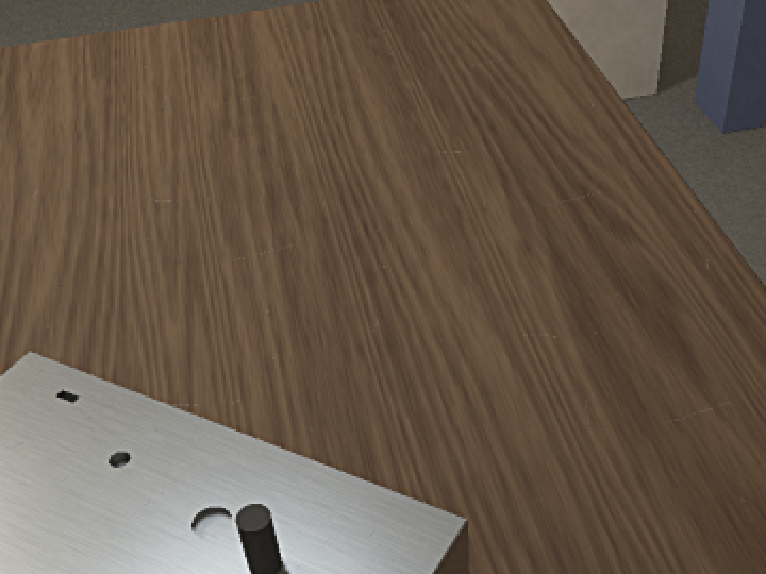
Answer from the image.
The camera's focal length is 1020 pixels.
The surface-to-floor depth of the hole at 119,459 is 0.2 inches.
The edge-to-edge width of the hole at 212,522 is 0.6 inches.
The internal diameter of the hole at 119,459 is 0.3 inches.
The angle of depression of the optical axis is 38 degrees.
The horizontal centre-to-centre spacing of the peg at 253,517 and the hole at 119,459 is 3.1 inches.
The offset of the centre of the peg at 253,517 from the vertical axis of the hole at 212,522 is 1.1 inches.
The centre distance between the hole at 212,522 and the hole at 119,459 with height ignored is 2.0 inches.
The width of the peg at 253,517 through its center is 0.5 inches.
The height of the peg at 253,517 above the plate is 1.0 inches.
